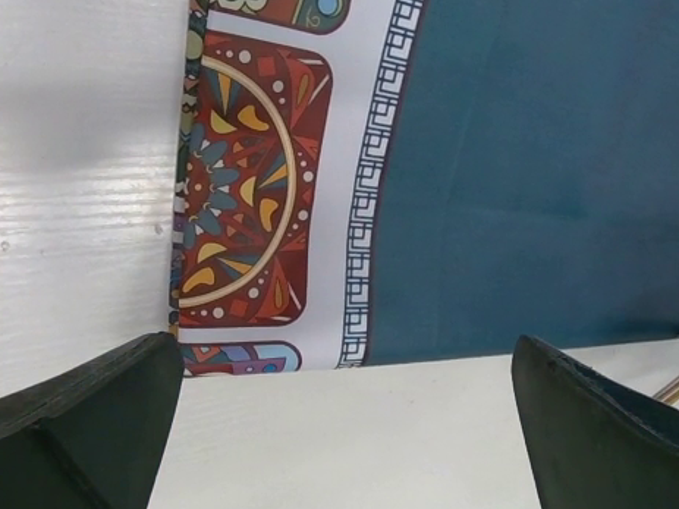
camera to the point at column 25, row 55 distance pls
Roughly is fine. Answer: roughly 7 in
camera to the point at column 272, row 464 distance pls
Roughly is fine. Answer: roughly 12 in
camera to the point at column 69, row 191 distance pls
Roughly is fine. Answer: roughly 8 in
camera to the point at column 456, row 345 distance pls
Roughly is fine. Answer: roughly 12 in
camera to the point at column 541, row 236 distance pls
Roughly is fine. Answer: roughly 12 in
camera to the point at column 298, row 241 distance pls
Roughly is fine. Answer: roughly 9 in
